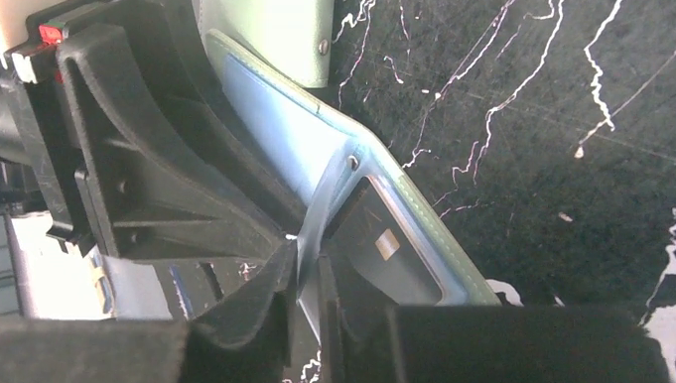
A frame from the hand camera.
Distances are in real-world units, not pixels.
* **measured distance pixel column 96, row 277 to pixel column 345, row 156:** 78.3 centimeters
* **pixel column 251, row 78 depth:** 18.1 centimeters
* **extra depth of pixel column 96, row 277 over pixel column 345, row 156:** 61.0 centimeters
* **pixel column 307, row 203 depth:** 18.6 centimeters
* **pixel column 233, row 183 observed depth:** 18.2 centimeters
* **pixel column 392, row 2 range from camera:** 15.3 centimeters
* **pixel column 432, row 274 camera depth:** 15.2 centimeters
